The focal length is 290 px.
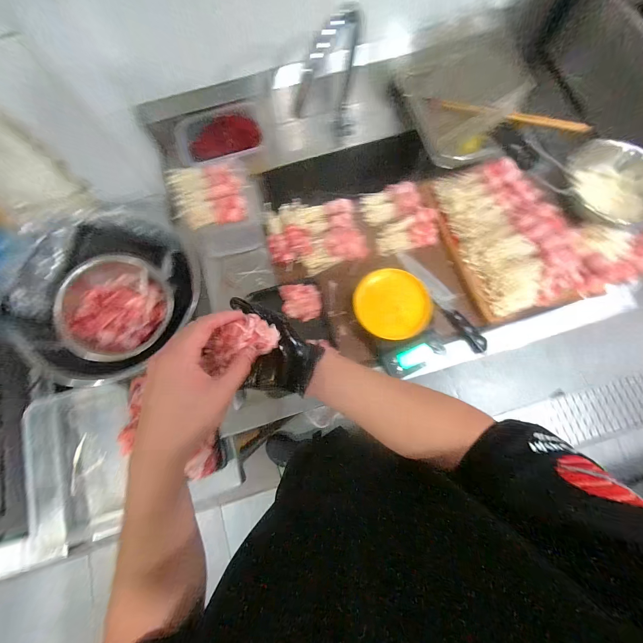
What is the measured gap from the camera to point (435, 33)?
26.10 inches

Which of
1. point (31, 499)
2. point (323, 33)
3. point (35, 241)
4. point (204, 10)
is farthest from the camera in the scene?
point (204, 10)

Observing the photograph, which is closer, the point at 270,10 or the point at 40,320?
the point at 40,320

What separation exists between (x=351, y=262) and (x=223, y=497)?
553 mm

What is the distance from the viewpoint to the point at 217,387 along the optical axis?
0.28 meters

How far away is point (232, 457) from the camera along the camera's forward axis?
0.59 m

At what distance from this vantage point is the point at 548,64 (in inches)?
29.74

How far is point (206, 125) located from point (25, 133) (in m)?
0.34

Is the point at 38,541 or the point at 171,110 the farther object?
the point at 171,110

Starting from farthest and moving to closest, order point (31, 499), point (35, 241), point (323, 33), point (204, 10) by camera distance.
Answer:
point (204, 10) → point (35, 241) → point (31, 499) → point (323, 33)

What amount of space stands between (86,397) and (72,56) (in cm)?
61.3

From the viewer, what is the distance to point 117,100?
0.55 m

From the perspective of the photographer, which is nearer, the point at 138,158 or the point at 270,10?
the point at 138,158

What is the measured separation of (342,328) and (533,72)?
2.889 feet

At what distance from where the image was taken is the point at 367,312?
57.8cm

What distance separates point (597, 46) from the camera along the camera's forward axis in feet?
2.22

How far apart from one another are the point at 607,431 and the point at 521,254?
1.38m

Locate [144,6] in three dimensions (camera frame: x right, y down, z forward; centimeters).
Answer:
(-33.8, -60.2, 55.4)

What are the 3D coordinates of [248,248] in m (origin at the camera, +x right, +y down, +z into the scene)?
(-0.163, -0.163, 0.653)

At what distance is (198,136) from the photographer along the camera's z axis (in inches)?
27.03

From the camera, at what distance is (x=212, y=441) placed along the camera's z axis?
55.7 centimetres

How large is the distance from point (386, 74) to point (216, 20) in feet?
1.32

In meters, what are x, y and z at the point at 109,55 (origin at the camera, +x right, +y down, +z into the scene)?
(-0.387, -0.484, 0.528)
